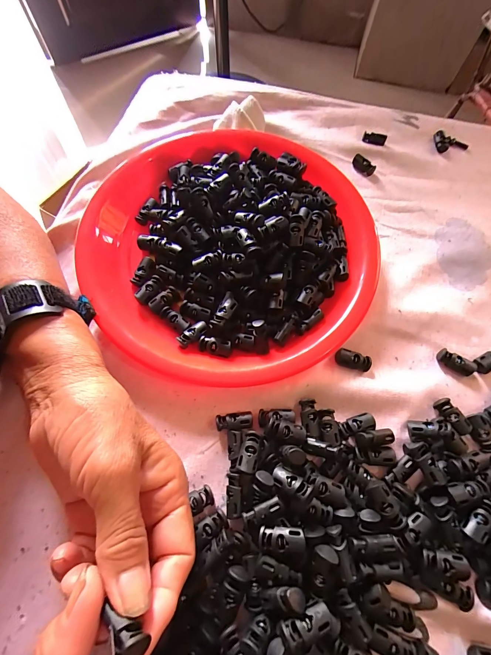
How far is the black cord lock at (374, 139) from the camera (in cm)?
35.2
